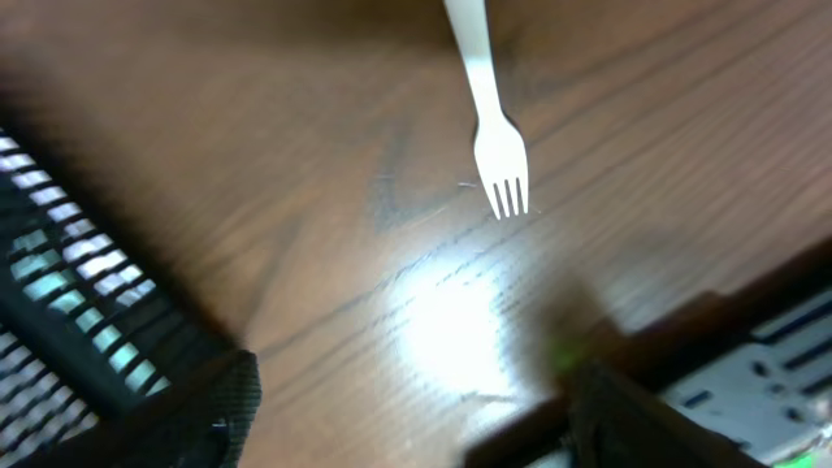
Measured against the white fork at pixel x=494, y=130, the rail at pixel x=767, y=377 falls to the right in the image.
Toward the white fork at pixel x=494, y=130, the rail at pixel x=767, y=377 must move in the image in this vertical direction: up.
